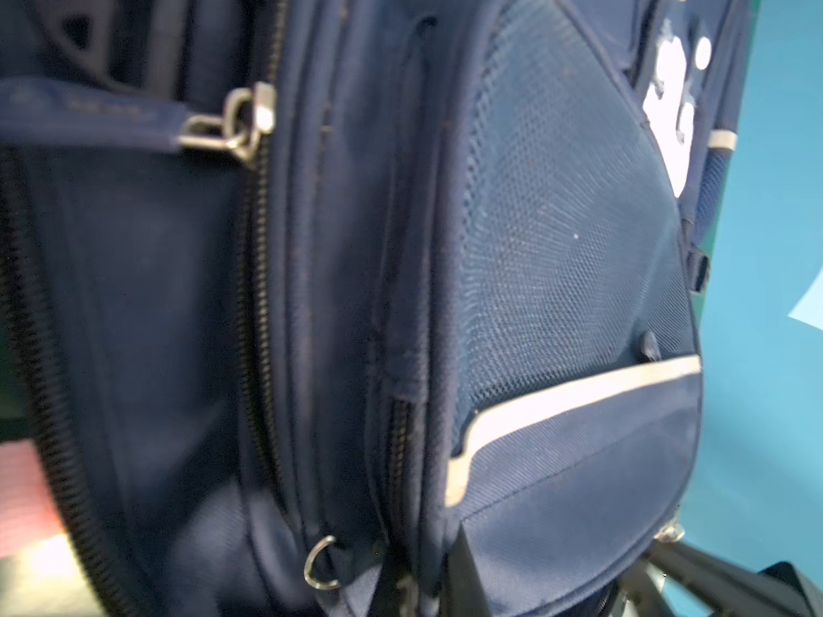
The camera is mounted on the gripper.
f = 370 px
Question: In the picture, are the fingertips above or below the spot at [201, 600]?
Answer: above

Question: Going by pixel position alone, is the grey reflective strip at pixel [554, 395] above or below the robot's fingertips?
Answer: above

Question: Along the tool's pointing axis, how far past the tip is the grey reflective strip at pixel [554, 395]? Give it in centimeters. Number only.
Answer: 2.5

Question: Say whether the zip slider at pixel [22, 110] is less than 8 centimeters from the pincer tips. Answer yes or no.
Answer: no

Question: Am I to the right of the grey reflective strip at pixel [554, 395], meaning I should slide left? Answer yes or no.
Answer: no

